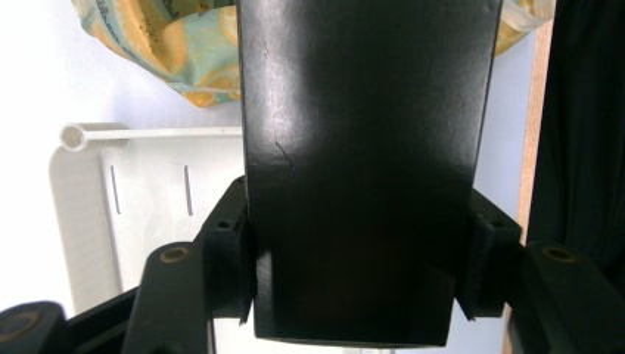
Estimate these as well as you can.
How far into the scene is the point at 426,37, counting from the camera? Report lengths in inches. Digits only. 2.5
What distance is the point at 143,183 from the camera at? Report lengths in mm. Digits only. 221
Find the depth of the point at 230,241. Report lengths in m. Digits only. 0.071
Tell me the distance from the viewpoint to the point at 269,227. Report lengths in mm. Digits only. 78
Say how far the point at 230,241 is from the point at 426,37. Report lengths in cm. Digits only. 6.0
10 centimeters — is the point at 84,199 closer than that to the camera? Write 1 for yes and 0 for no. 0
